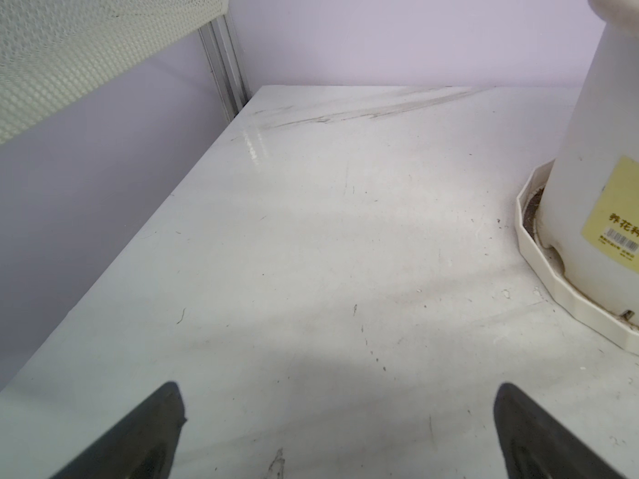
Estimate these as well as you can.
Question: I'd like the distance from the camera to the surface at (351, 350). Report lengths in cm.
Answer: 18.5 centimeters.

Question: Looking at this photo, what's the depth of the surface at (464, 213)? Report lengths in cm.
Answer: 23.6 centimeters.

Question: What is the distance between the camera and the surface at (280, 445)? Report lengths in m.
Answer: 0.162 meters.

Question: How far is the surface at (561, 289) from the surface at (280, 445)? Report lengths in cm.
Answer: 17.6 centimeters.

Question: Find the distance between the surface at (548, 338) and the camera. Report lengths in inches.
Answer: 6.6 inches.

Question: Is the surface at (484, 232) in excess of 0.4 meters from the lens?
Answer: No.

